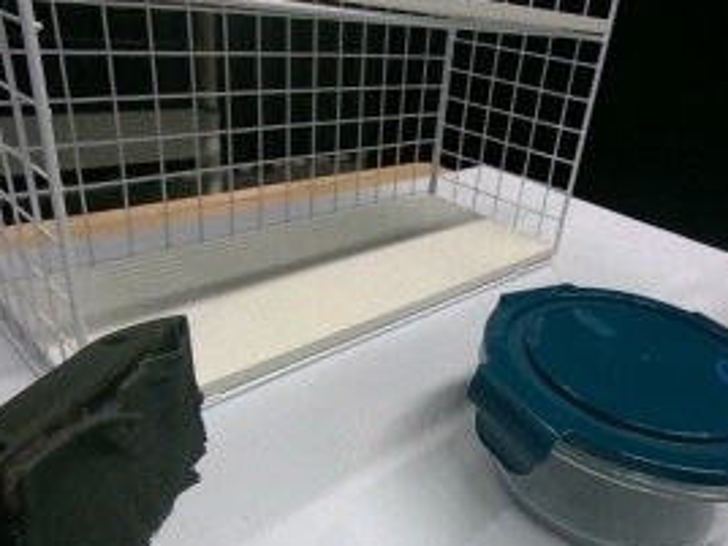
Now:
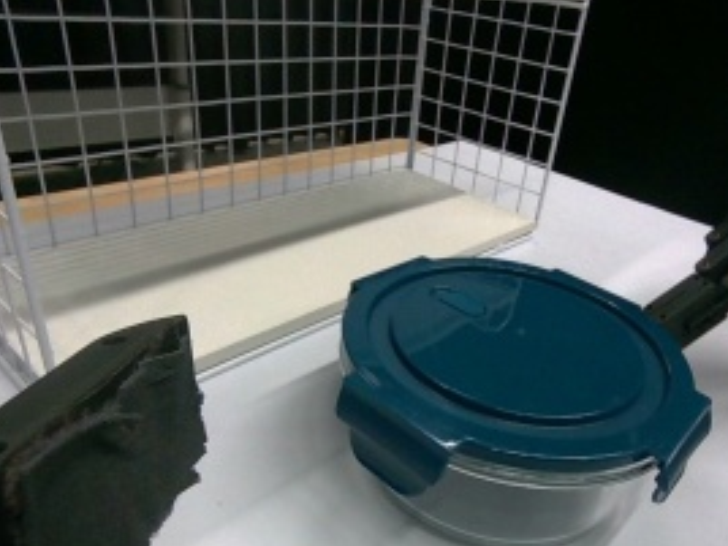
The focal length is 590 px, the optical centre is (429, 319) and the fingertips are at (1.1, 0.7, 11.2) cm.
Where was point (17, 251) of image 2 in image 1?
[65, 270]
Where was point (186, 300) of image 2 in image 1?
[215, 319]
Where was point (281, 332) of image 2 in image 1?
[306, 352]
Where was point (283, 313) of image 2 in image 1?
[308, 334]
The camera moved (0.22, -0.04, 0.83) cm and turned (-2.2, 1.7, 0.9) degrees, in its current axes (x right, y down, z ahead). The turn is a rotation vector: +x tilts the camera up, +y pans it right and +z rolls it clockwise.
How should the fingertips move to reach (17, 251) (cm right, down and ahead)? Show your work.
In image 1: (65, 270)
Lens distortion: small
Without the rotation = (65, 270) rotated by (2.2, -1.7, -0.9) degrees = (38, 252)
Disparity in x = 38 - 17 = 21 px
Pixels from centre = 38 - 429 = -391 px
Depth = (focal length * move right - pixels from centre * move ahead) / disparity = (590 * 0.22 - (-391) * 0.83) / 21 = (129.8 - (-324.53)) / 21 = 454.33 / 21 = 21.6 cm
Right of the camera = (x - centre x) * depth / focal length = (17 - 429) * 21.6 / 590 = -15.1 cm
Down from the camera = (y - centre y) * depth / focal length = (251 - 319) * 21.6 / 590 = -2.5 cm
Offset = (right, down, depth) - fingertips = (-15.1, -2.5, 21.6) - (1.1, 0.7, 11.2) = (-16.2, -3.2, 10.4) cm
Would closing now pinch that exact spot? no
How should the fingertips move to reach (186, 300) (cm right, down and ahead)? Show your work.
In image 1: (215, 319)
Lens distortion: small
Without the rotation = (215, 319) rotated by (2.2, -1.7, -0.9) degrees = (195, 300)
Disparity in x = 195 - 186 = 9 px, too small to triangulate
Depth ≈ 33.3 cm
Right of the camera = (x - centre x) * depth / focal length = (186 - 429) * 33.3 / 590 = -13.7 cm
Down from the camera = (y - centre y) * depth / focal length = (300 - 319) * 33.3 / 590 = -1.1 cm
Offset = (right, down, depth) - fingertips = (-13.7, -1.1, 33.3) - (1.1, 0.7, 11.2) = (-14.8, -1.8, 22.1) cm
Would closing now pinch that exact spot? no
